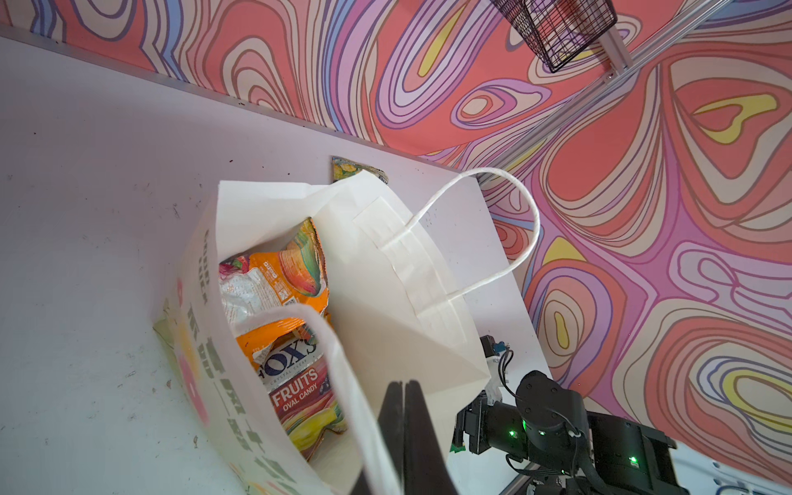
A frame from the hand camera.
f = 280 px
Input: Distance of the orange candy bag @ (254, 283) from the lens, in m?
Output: 0.251 meters.
